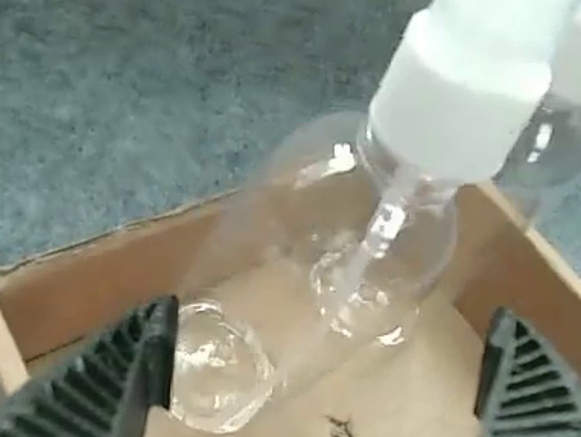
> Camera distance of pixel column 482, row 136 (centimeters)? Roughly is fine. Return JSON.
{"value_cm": 10}
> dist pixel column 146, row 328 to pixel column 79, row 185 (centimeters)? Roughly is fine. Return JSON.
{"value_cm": 12}
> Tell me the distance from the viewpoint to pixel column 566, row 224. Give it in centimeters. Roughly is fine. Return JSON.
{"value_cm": 29}
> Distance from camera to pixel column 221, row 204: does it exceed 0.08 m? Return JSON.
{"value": true}
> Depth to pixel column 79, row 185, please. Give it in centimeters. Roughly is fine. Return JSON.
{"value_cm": 22}
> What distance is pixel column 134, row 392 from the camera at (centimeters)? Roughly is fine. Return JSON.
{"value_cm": 10}
